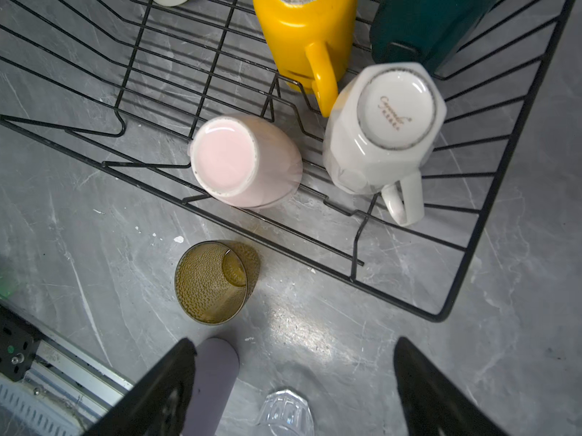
Prompt: If you scatter-plot the objects' pixel coordinates on matplotlib's default y-up axes without inverting them, which of the pale pink rounded mug at pixel (244,156) or the yellow mug at pixel (308,29) is plotted lower?
Response: the yellow mug

Prompt: Suppose someone at the camera is told the white mug at pixel (388,114) is rightward of the pale pink rounded mug at pixel (244,156). Were they told the truth?
Response: yes

Prompt: If you widened the canvas to add room next to the white mug at pixel (388,114) on the side away from the pale pink rounded mug at pixel (244,156), which edge would you extend, right or left?
Response: right

